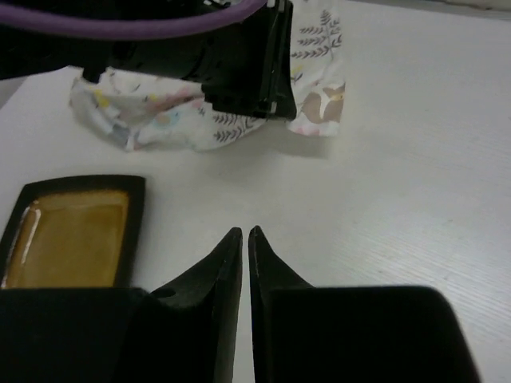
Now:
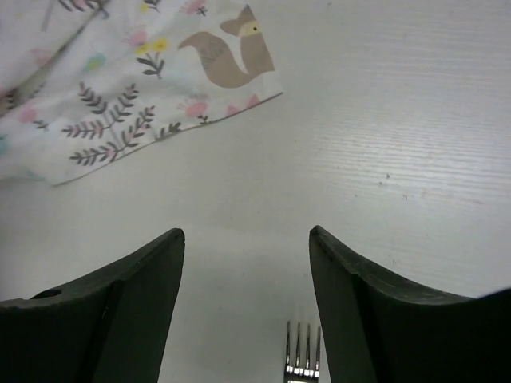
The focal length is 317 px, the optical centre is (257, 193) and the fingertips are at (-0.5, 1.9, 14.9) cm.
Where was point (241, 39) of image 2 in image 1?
[330, 101]
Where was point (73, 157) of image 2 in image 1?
[215, 135]
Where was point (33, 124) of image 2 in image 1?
[197, 110]
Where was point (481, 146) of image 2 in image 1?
out of view
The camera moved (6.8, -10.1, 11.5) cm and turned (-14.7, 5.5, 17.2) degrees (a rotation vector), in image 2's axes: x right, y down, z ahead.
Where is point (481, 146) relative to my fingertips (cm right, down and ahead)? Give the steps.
Same point in image 1: out of view, so can't triangulate
Estimated depth ≈ 19.9 cm
Right of the camera ≈ 14.3 cm
Down from the camera ≈ -3.0 cm
Offset = (right, down, depth) − fingertips = (14.3, -3.0, 19.9) − (-0.5, 1.9, 14.9) = (14.8, -4.9, 5.0) cm
Between the fingers? no
